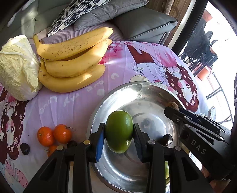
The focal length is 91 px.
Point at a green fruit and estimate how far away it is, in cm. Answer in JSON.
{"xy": [119, 132], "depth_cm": 9.9}
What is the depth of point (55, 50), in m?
0.121
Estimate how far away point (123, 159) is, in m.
0.149
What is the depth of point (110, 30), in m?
0.165
